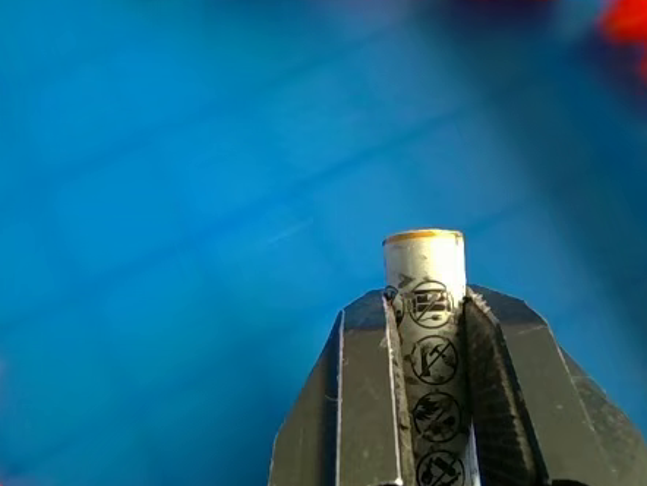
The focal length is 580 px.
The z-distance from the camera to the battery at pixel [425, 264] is 95 millimetres.
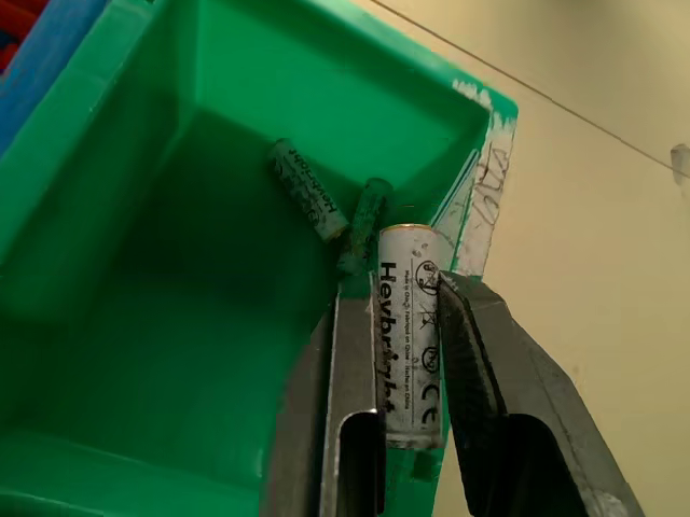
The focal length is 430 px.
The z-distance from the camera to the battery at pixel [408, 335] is 90 millimetres.
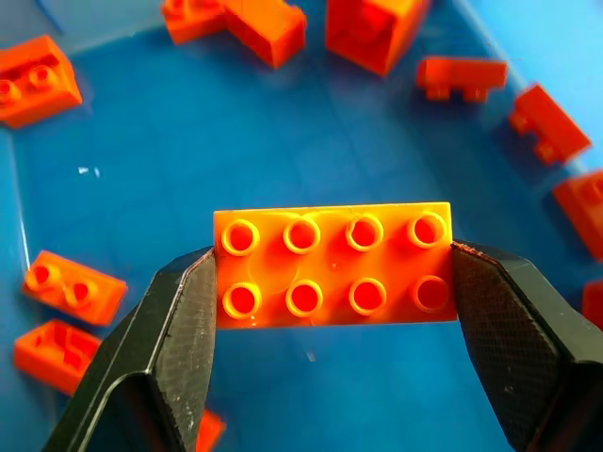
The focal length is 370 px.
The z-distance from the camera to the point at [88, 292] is 120 millimetres.
